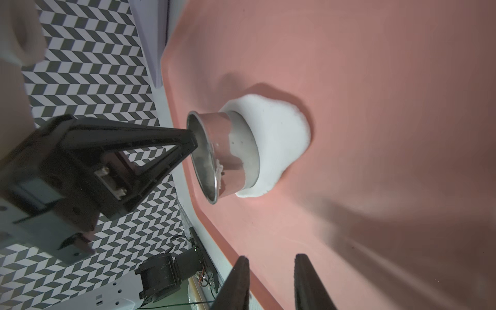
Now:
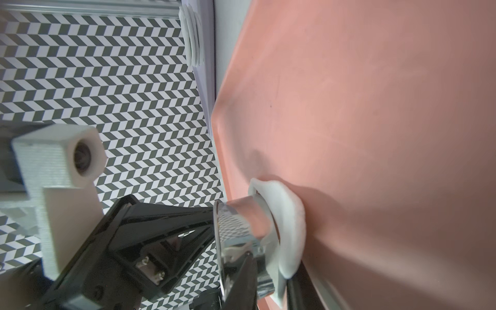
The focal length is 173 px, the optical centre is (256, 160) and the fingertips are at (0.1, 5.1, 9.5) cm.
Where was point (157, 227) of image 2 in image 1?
[118, 136]
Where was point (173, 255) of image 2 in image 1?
[134, 178]
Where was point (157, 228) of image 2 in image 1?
[118, 137]
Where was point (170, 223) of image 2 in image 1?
[133, 135]
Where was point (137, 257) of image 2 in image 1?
[95, 163]
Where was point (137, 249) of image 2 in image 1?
[96, 154]
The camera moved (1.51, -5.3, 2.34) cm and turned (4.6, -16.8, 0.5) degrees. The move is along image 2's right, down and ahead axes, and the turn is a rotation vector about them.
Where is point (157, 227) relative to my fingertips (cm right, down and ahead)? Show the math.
In image 1: (118, 136)
Lens distortion: small, but non-square pixels can throw off triangulation
Depth by eye ≈ 13.5 cm
Right of the camera ≈ -7.7 cm
Down from the camera ≈ 4.9 cm
From the fingertips = (right, down, depth) − fingertips = (-7.7, 4.9, 13.5) − (0.1, 5.1, 9.5) = (-7.8, -0.2, 4.0) cm
If I closed now, would that point be between the fingertips? no
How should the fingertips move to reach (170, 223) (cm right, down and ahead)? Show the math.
In image 1: (133, 135)
Lens distortion: small, but non-square pixels can throw off triangulation
Depth by eye ≈ 13.9 cm
Right of the camera ≈ -6.9 cm
Down from the camera ≈ 4.7 cm
From the fingertips = (right, down, depth) − fingertips = (-6.9, 4.7, 13.9) − (0.1, 5.1, 9.5) = (-7.0, -0.4, 4.4) cm
If I closed now, would that point be between the fingertips? no
